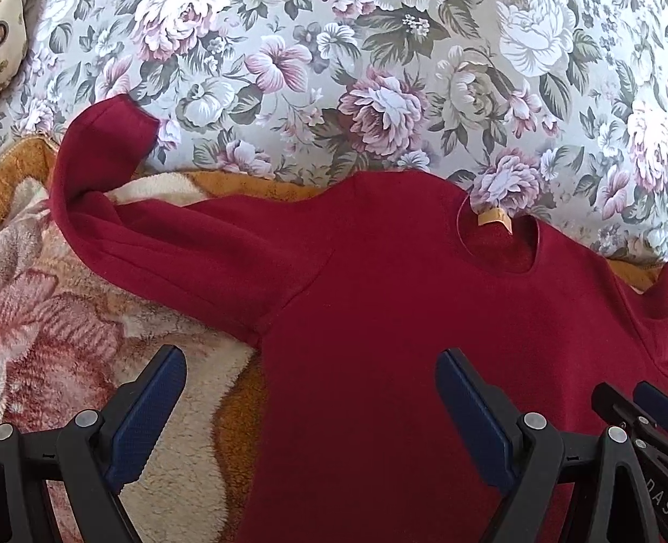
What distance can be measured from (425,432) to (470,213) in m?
0.241

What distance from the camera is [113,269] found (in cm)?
18.5

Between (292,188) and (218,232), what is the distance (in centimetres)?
11.4

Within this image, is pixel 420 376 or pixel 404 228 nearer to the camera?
pixel 420 376

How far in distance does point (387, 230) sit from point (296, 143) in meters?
0.129

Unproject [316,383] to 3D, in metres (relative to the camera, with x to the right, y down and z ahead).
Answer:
(-0.009, 0.062, 0.175)

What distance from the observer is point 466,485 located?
0.468ft

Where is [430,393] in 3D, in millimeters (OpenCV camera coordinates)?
(58, 71, 181)

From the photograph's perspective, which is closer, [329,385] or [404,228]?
[329,385]

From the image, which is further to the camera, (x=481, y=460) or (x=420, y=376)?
(x=420, y=376)

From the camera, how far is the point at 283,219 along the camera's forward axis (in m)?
0.268

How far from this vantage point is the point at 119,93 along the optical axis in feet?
0.929

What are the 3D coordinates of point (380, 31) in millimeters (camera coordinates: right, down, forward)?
(49, -230, 258)

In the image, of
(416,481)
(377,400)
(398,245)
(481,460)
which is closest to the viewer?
(481,460)

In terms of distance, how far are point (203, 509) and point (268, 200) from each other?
0.248 m

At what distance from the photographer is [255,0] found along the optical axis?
0.251 metres

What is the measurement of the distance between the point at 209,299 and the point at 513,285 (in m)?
0.243

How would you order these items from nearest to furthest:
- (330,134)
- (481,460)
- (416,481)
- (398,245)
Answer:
(481,460) → (416,481) → (398,245) → (330,134)

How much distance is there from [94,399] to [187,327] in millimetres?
79

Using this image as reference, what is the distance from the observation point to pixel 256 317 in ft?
0.640

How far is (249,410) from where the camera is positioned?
0.172 metres

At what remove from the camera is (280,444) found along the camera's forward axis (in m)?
0.151

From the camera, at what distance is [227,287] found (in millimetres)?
200
